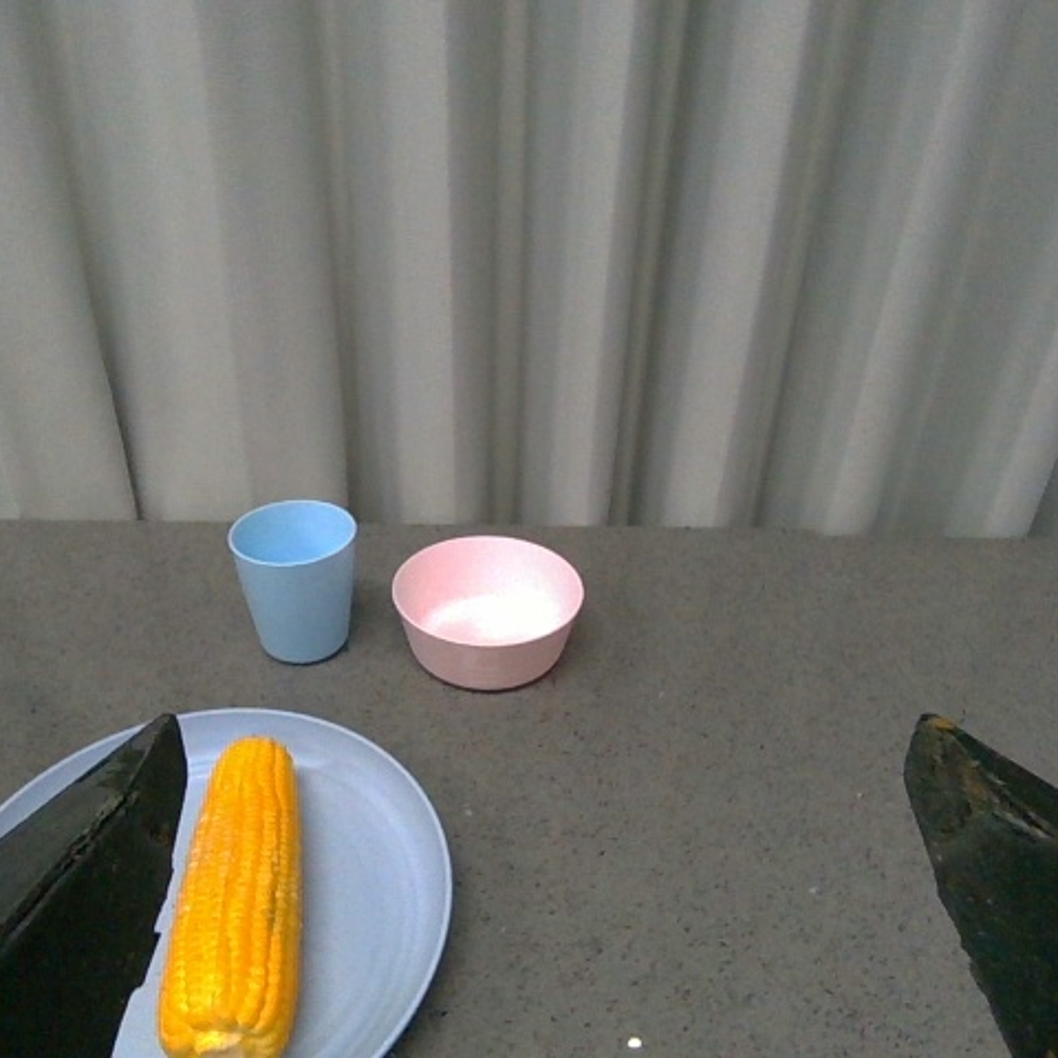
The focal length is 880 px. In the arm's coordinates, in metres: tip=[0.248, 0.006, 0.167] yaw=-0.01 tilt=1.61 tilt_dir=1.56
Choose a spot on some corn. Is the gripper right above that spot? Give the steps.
Corn: at (230, 964)
Going straight down, the gripper lands: below the picture
Error right in the picture ≈ -0.095 m
Error up in the picture ≈ 0.135 m
Picture right, in the arm's axes = (cos(yaw), sin(yaw)) = (cos(-0.01), sin(-0.01)) = (1.000, -0.010)
Picture up, in the arm's axes = (-sin(yaw), cos(yaw)) = (0.010, 1.000)
Move = error right × picture right + error up × picture up = -0.095 × (1.000, -0.010) + 0.135 × (0.010, 1.000) = (-0.094, 0.136) m
Goal = tip + move = (0.248, 0.006) + (-0.094, 0.136) = (0.154, 0.142) m
Distance to move = √((-0.094)² + 0.136²) = 0.165 m
Lined up (within 0.02 m)? 0.165 ≥ 0.02, so no
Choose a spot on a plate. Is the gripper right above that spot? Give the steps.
Plate: at (378, 876)
Going straight down, the gripper lands: below the picture
Error right in the picture ≈ -0.049 m
Error up in the picture ≈ 0.209 m
Picture right, in the arm's axes = (cos(yaw), sin(yaw)) = (cos(-0.01), sin(-0.01)) = (1.000, -0.010)
Picture up, in the arm's axes = (-sin(yaw), cos(yaw)) = (0.010, 1.000)
Move = error right × picture right + error up × picture up = -0.049 × (1.000, -0.010) + 0.209 × (0.010, 1.000) = (-0.047, 0.209) m
Goal = tip + move = (0.248, 0.006) + (-0.047, 0.209) = (0.201, 0.215) m
Distance to move = √((-0.047)² + 0.209²) = 0.214 m
Lined up (within 0.02 m)? 0.214 ≥ 0.02, so no
